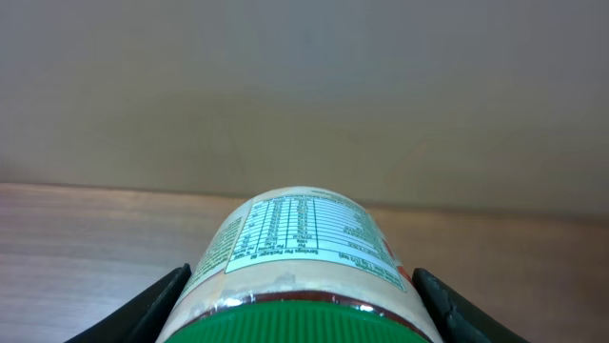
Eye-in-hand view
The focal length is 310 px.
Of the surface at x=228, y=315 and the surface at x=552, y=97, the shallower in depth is the surface at x=228, y=315.
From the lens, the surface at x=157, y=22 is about 8.8 inches away.
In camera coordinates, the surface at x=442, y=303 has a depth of 2.9 inches.
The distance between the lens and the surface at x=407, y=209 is 14.1 inches.
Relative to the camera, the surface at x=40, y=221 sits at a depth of 15.5 inches.
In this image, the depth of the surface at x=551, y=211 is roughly 12.7 inches.
